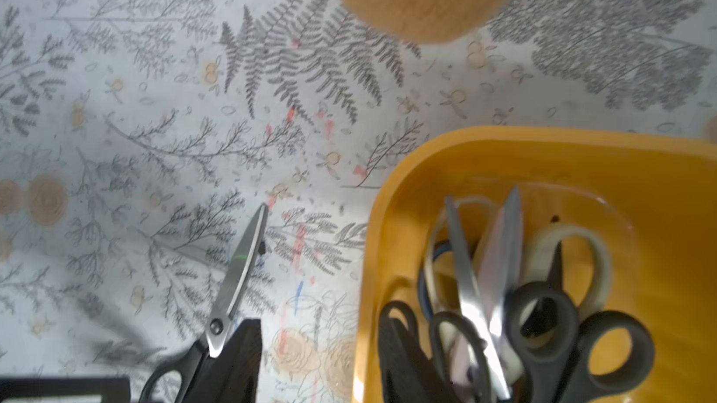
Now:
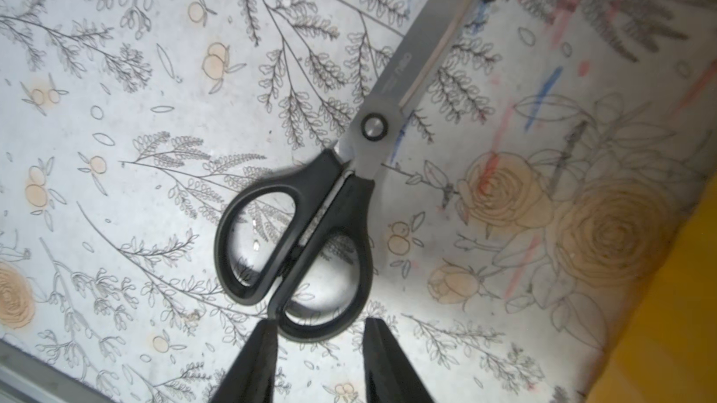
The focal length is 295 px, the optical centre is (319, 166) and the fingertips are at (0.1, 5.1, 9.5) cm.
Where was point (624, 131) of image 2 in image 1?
[339, 309]
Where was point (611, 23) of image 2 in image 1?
[317, 258]
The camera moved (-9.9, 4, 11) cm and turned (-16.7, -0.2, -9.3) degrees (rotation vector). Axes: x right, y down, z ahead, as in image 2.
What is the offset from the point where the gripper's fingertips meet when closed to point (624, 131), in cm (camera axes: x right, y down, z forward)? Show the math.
Same point in image 1: (339, 309)
Lens distortion: small
Corrected for the turn = (339, 309) rotated by (16.7, 0.2, 9.3) degrees = (324, 215)
Parallax in x = 324 - 624 = -300 px
Pixels from centre = 324 - 319 = 5 px
Depth = (focal length * move right - pixels from centre * move ahead) / parallax = (295 * (-9.9) - 5 * 11) / (-300) = (-2920.5 - 55) / (-300) = -2975.5 / (-300) = 9.9 cm
Right of the camera = (x - centre x) * depth / focal length = (624 - 319) * 9.9 / 295 = 10.2 cm
Down from the camera = (y - centre y) * depth / focal length = (131 - 166) * 9.9 / 295 = -1.2 cm
From the fingertips = (right, down, depth) - fingertips = (10.2, -1.2, 9.9) - (0.1, 5.1, 9.5) = (10.1, -6.3, 0.4) cm
Is that point where the fingertips would close? no
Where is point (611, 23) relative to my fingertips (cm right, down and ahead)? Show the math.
Same point in image 1: (317, 258)
Lens distortion: small
Corrected for the turn = (317, 258) rotated by (16.7, 0.2, 9.3) degrees = (311, 168)
Parallax in x = 311 - 611 = -300 px
Pixels from centre = 311 - 319 = -8 px
Depth = (focal length * move right - pixels from centre * move ahead) / parallax = (295 * (-9.9) - (-8) * 11) / (-300) = (-2920.5 - (-88)) / (-300) = -2832.5 / (-300) = 9.4 cm
Right of the camera ~ 9.4 cm
Down from the camera ~ -4.3 cm
From the fingertips = (right, down, depth) - fingertips = (9.4, -4.3, 9.4) - (0.1, 5.1, 9.5) = (9.3, -9.4, -0.1) cm
Is that point where the fingertips would close? no
